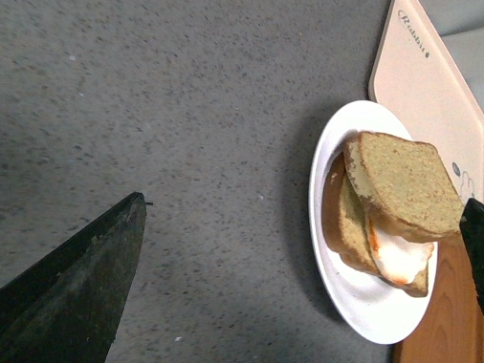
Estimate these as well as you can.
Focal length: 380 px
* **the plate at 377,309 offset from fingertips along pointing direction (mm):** 138
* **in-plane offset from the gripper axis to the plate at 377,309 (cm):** right by 9, down by 23
